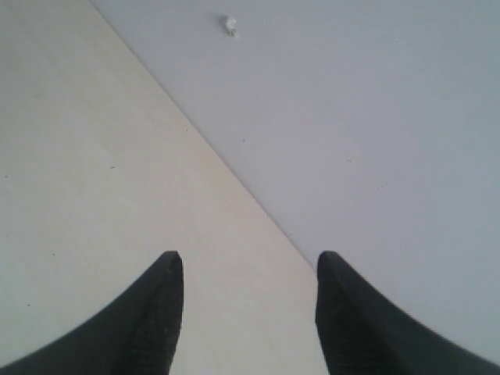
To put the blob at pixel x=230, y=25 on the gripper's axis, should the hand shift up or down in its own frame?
Shift up.
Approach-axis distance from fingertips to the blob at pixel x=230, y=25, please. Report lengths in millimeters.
I'd say 302 mm.
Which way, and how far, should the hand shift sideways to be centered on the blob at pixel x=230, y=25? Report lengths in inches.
Something like 0.6 in left.
